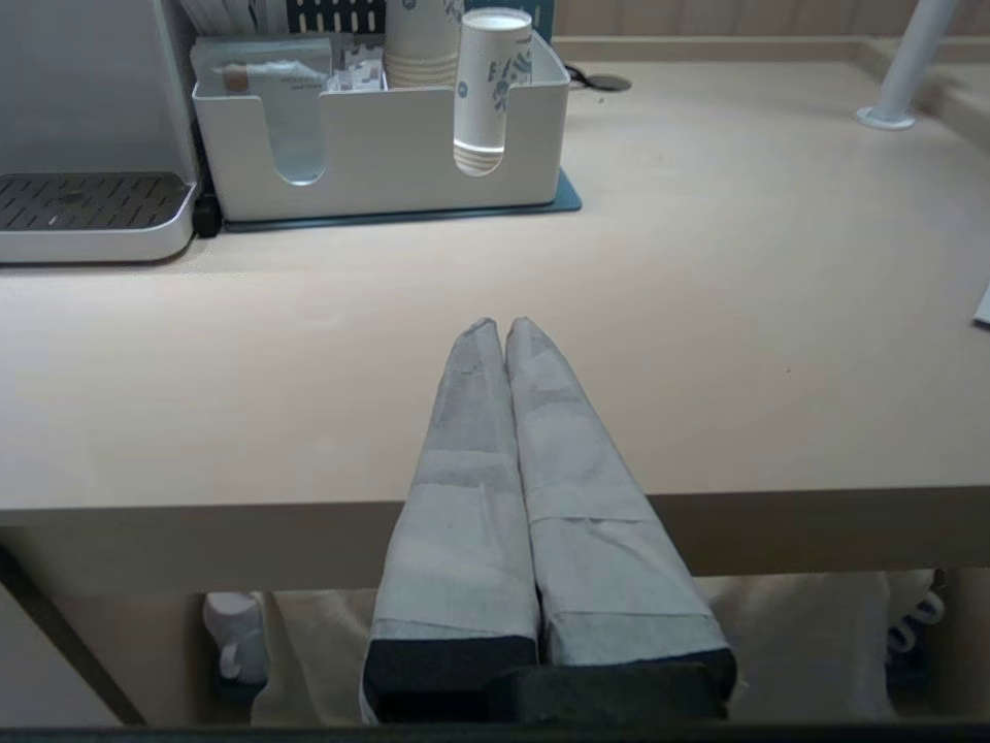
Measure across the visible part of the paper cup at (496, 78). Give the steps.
True size: about 5.4 cm
Edges: (458, 74), (529, 82)
Size in pixels = sqrt((529 - 458)^2 + (82 - 74)^2) = 71 px
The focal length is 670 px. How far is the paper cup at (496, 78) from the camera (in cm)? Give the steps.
Distance = focal length * true size / size in pixels = 670 * 5.4 / 71 = 51.0 cm
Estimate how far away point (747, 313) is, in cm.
46.3
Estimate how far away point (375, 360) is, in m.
0.426
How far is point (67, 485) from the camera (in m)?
0.352
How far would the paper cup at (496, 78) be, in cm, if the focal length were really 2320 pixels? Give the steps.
Distance = focal length * true size / size in pixels = 2320 * 5.4 / 71 = 176.5 cm
